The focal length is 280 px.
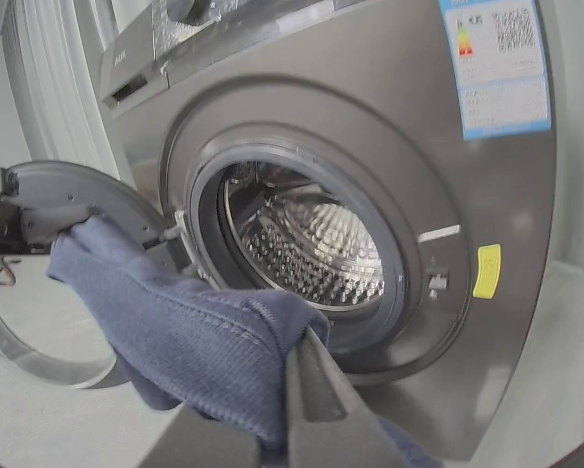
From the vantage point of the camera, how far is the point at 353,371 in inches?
16.02

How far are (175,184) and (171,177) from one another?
0.014 m

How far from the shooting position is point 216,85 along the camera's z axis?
0.861 ft

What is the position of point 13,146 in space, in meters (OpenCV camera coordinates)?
(-3.487, -0.877, 2.333)

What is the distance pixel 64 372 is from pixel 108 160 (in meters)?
1.160

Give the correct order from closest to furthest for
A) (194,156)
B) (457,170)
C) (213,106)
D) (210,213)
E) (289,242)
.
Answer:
(457,170), (213,106), (194,156), (210,213), (289,242)

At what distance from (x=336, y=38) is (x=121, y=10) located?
1.320 meters

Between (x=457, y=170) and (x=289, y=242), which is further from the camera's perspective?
(x=289, y=242)

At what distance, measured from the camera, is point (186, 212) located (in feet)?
1.405

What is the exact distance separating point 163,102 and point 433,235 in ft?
1.166

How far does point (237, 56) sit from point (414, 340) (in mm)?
369

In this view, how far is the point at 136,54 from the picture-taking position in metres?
0.290

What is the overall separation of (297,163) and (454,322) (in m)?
0.235

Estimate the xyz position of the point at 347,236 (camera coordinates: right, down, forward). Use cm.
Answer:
(12.8, 0.7, 64.1)

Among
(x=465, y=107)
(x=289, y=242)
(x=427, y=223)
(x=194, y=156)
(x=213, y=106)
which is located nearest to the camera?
(x=465, y=107)

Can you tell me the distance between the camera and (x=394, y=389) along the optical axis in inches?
14.86

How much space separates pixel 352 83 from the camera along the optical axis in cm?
19.9

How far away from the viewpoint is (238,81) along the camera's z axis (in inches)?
9.87

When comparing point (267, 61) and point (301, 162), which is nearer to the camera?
point (267, 61)

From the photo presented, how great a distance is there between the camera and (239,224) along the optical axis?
544 millimetres

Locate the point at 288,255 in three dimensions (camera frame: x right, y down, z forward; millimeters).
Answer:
(-8, 46, 610)

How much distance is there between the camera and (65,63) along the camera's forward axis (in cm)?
104.7

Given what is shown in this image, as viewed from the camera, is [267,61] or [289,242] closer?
[267,61]
